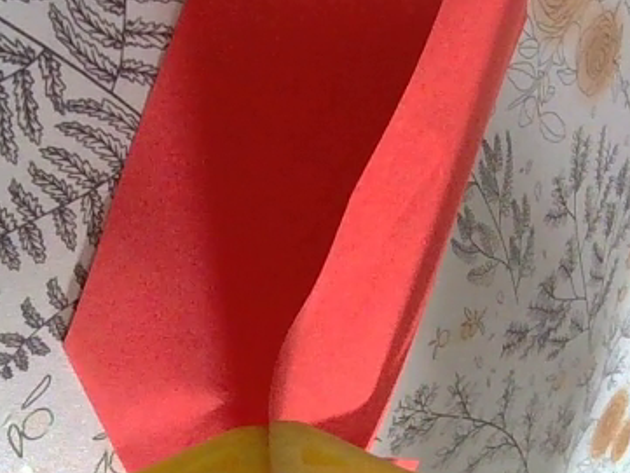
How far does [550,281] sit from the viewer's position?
257 mm

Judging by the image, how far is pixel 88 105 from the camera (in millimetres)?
105

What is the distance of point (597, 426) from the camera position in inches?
14.13

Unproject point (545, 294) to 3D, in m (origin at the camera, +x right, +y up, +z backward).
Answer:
(0.084, -0.021, -0.258)

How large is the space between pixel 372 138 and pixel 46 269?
7.3 centimetres

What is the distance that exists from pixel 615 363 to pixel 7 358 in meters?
0.310

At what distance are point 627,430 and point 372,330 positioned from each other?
30.7cm

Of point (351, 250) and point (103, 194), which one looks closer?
point (103, 194)

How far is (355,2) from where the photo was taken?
137 mm

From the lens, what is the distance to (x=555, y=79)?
0.212 meters

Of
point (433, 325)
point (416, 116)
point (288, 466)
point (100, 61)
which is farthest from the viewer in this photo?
point (433, 325)

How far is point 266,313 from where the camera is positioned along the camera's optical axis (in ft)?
0.460

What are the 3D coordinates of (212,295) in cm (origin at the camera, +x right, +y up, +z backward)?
(-2.0, -1.1, -13.1)

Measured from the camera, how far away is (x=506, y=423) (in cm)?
27.2

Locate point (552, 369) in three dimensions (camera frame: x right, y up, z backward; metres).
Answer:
(0.096, -0.054, -0.287)

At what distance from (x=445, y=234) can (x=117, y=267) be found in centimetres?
8.6

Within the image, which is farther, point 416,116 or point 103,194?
point 416,116

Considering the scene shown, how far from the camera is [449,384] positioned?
0.226 m

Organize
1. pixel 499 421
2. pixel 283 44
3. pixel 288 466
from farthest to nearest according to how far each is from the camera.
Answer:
pixel 499 421
pixel 283 44
pixel 288 466

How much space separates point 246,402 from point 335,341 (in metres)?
0.023

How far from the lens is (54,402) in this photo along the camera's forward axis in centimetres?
11.9

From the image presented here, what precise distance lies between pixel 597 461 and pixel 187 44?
351 millimetres

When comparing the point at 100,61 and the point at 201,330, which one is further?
the point at 201,330
